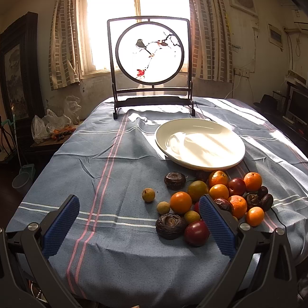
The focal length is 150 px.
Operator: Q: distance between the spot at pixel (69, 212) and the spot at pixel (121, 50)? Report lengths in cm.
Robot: About 61.5cm.
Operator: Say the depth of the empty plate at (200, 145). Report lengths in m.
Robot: About 0.404m.
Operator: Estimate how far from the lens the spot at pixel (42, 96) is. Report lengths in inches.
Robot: About 45.2in.
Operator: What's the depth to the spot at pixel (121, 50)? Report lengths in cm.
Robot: About 47.9cm.
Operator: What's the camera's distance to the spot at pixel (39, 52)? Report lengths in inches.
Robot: About 34.6in.
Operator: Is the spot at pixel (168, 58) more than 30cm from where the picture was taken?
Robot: Yes.
